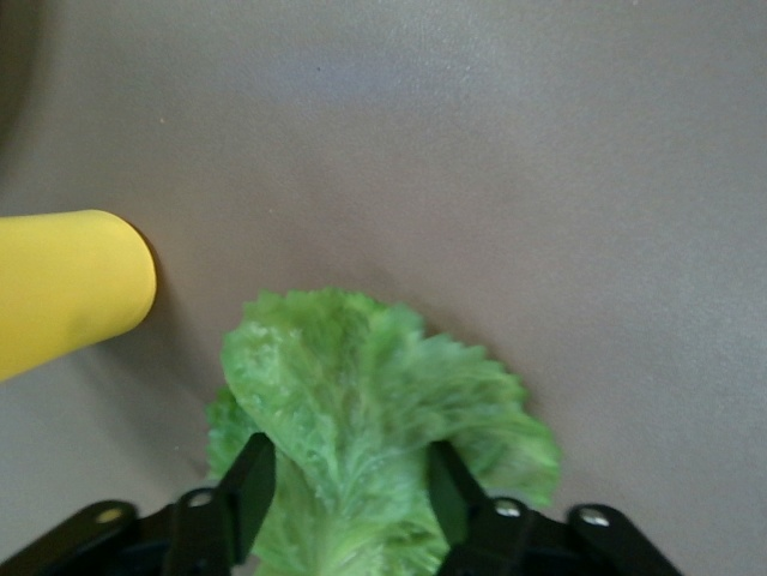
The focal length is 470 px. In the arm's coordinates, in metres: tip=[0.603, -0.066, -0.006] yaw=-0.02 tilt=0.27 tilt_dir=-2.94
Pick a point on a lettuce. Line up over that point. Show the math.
Lettuce: pixel (337, 372)
Spot straight below the gripper: (356, 459)
Gap right in the image ≈ 0.006 m (as if seen from straight overhead; perspective puts the point's pixel left of the landing spot)
Gap up in the image ≈ 0.043 m
Image right, in the arm's axes = (cos(yaw), sin(yaw)) = (cos(-0.02), sin(-0.02)) = (1.000, -0.020)
Image up, in the arm's axes = (-sin(yaw), cos(yaw)) = (0.020, 1.000)
Move = gap right * image right + gap up * image up = 0.006 * (1.000, -0.020) + 0.043 * (0.020, 1.000) = (0.007, 0.043) m
New position = tip + move = (0.603, -0.066) + (0.007, 0.043) = (0.610, -0.023) m
Distance to move = sqrt(0.007^2 + 0.043^2) = 0.044 m
Lined up before the move (within 0.02 m)? 0.044 >= 0.02, so no
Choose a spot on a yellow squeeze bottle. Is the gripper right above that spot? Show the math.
Yellow squeeze bottle: pixel (78, 281)
Spot straight below the gripper: (356, 459)
Gap right in the image ≈ -0.075 m
Gap up in the image ≈ 0.067 m
Image right, in the arm's axes = (cos(yaw), sin(yaw)) = (cos(-0.02), sin(-0.02)) = (1.000, -0.020)
Image up, in the arm's axes = (-sin(yaw), cos(yaw)) = (0.020, 1.000)
Move = gap right * image right + gap up * image up = -0.075 * (1.000, -0.020) + 0.067 * (0.020, 1.000) = (-0.074, 0.069) m
New position = tip + move = (0.603, -0.066) + (-0.074, 0.069) = (0.529, 0.003) m
Distance to move = sqrt((-0.074)^2 + 0.069^2) = 0.101 m
Lined up (within 0.02 m)? 0.101 >= 0.02, so no
